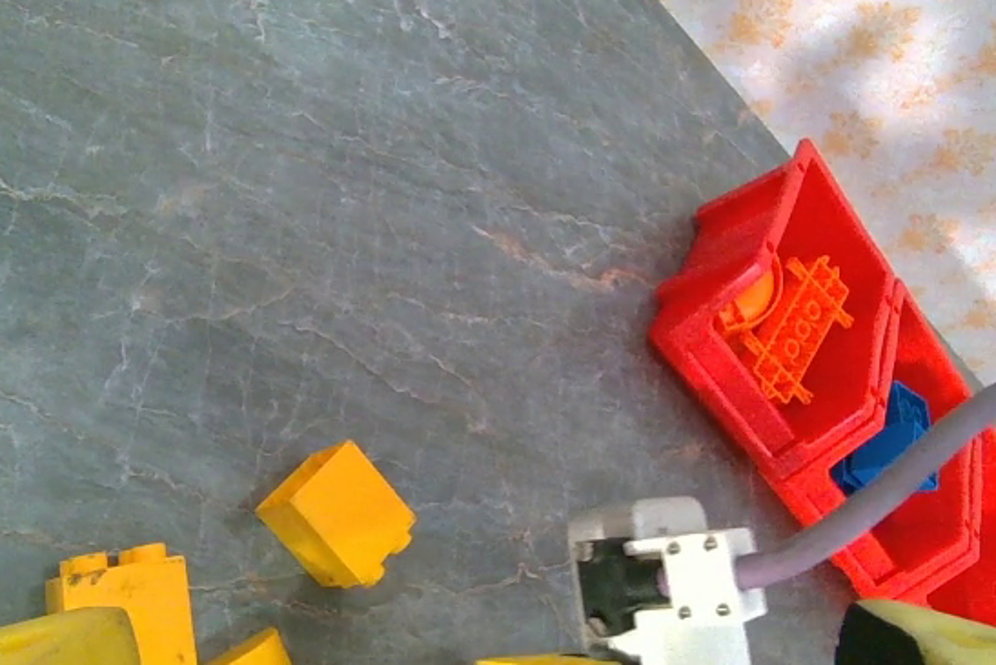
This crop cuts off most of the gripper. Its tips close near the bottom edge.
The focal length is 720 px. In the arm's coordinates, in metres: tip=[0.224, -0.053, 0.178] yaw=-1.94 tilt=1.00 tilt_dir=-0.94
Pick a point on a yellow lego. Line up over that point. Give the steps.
Yellow lego: pixel (334, 511)
Going straight down, the gripper lands at: (163, 634)
Error right in the picture ~ 0.049 m
Error up in the picture ~ 0.038 m
Picture right, in the arm's axes = (cos(yaw), sin(yaw)) = (cos(-1.94), sin(-1.94)) = (-0.361, -0.933)
Picture up, in the arm's axes = (-sin(yaw), cos(yaw)) = (0.933, -0.361)
Move = error right * picture right + error up * picture up = 0.049 * (-0.361, -0.933) + 0.038 * (0.933, -0.361) = (0.018, -0.059) m
Goal = tip + move = (0.224, -0.053) + (0.018, -0.059) = (0.242, -0.112) m
Distance to move = sqrt(0.018**2 + (-0.059)**2) = 0.062 m
Already lined up (within 0.02 m)? 0.062 >= 0.02, so no
